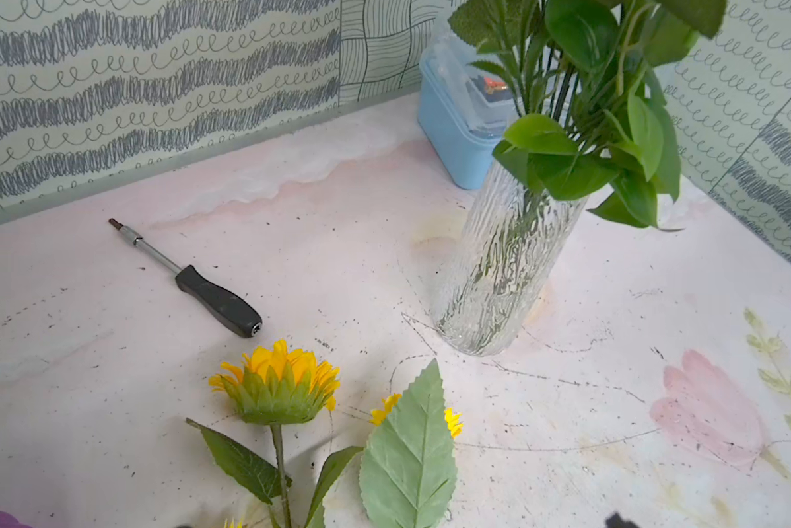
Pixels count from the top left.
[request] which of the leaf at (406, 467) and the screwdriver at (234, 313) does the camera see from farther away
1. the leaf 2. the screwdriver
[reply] 2
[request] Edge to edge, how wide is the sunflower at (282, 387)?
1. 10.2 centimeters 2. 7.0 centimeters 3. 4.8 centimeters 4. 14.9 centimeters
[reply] 2
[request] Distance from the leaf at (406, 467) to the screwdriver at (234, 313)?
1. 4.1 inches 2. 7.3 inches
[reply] 2
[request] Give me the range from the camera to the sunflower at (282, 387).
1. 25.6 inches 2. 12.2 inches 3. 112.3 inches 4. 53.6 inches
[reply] 2
